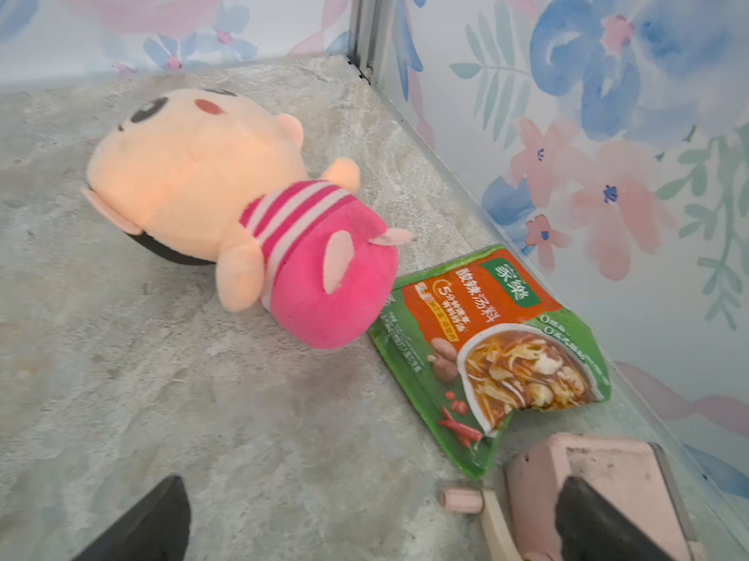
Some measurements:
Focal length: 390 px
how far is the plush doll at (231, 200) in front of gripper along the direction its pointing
5.6 inches.
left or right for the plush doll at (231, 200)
Left.
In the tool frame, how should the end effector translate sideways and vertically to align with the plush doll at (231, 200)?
Left by 3.2 inches, up by 1.1 inches.
